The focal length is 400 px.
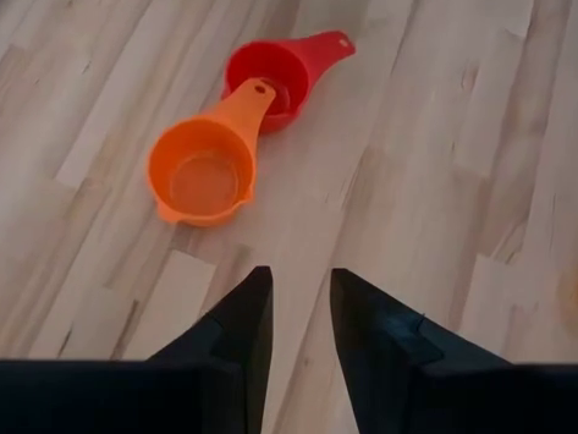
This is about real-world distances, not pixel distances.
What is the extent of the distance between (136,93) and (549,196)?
434 mm

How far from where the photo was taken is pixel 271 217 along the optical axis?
1.199 feet

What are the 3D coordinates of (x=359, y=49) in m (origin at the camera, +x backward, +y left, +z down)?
(-0.424, -0.075, -0.178)

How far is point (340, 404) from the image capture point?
1.117 feet

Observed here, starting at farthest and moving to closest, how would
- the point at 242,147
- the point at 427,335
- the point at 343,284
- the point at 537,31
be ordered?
the point at 537,31 > the point at 242,147 > the point at 343,284 > the point at 427,335

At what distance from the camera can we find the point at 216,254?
34.8 cm

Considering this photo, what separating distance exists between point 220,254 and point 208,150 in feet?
0.31

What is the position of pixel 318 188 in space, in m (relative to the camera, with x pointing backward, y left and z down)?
(-0.380, -0.027, -0.027)

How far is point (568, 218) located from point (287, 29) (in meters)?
0.36

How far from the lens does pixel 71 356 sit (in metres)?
0.31

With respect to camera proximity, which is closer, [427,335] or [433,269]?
[427,335]

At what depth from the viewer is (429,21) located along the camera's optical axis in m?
0.45

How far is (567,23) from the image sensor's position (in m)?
0.49

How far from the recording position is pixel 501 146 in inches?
16.97

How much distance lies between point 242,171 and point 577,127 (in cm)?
38.6

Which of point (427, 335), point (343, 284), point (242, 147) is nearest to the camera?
point (427, 335)

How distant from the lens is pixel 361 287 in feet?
0.30

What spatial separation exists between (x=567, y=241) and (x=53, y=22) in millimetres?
558

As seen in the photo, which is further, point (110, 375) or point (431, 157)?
point (431, 157)

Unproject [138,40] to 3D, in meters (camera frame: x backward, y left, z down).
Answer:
(-0.379, 0.146, -0.171)

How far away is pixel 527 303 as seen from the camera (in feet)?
1.30

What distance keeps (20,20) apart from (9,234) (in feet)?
0.67
